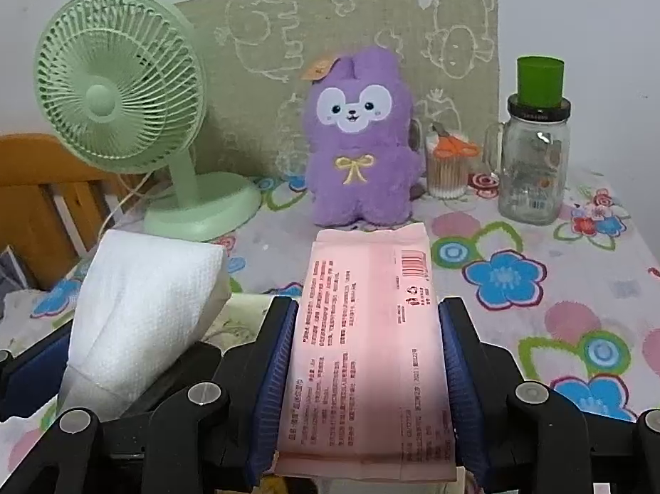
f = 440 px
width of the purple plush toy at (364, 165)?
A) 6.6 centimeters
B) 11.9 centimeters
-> B
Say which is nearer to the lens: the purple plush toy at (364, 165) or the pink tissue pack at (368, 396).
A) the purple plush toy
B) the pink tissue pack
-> B
